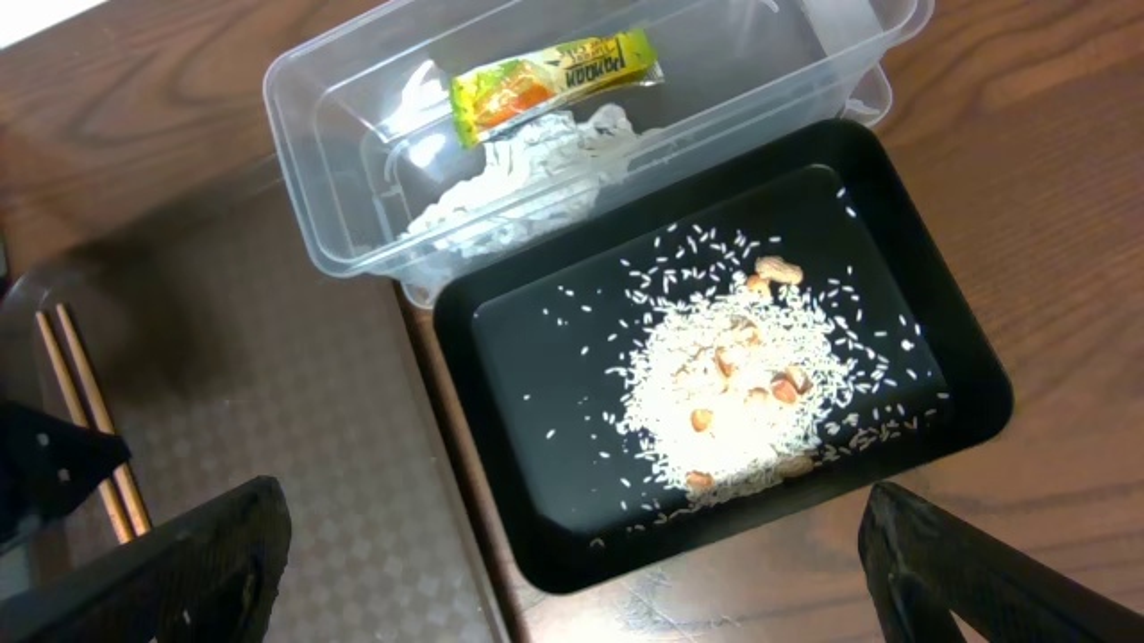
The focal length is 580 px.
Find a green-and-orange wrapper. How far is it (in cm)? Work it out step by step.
Position in the image: (544, 84)
Edges: (454, 115), (651, 45)
Size in the image = √((651 - 454)² + (115 - 45)²) = 209 px
Actual size ≈ 13.4 cm
Distance from the camera = focal length · actual size / size in the image = 580 · 13.4 / 209 = 37.2 cm
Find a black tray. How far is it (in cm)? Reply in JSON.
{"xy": [535, 518], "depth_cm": 35.0}
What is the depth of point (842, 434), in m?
0.330
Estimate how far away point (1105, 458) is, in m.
0.311
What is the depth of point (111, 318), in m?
0.423
